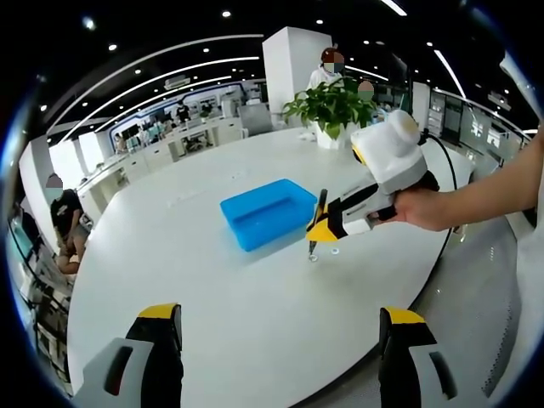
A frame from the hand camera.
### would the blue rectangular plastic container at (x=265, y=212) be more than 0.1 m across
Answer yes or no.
Yes

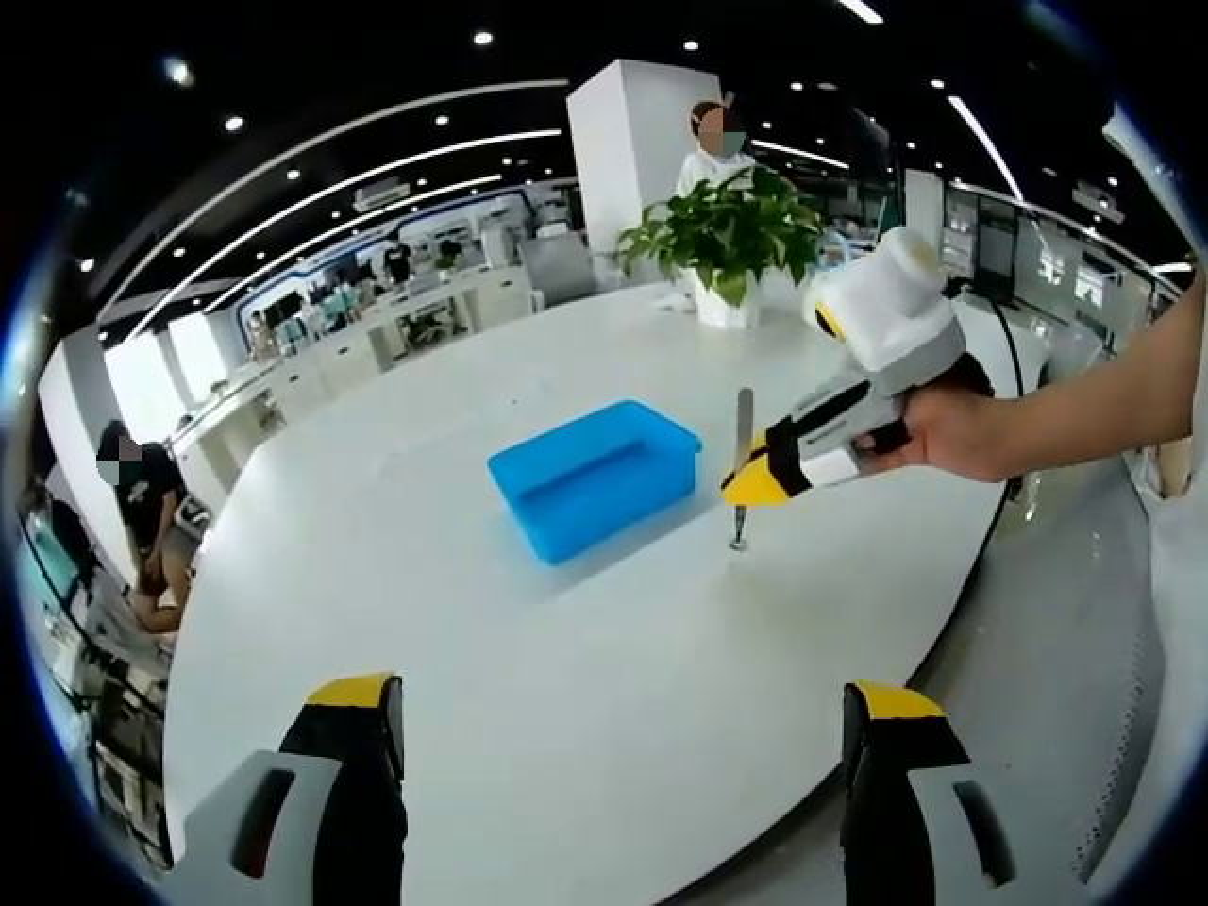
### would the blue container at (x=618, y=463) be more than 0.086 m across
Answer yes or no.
Yes

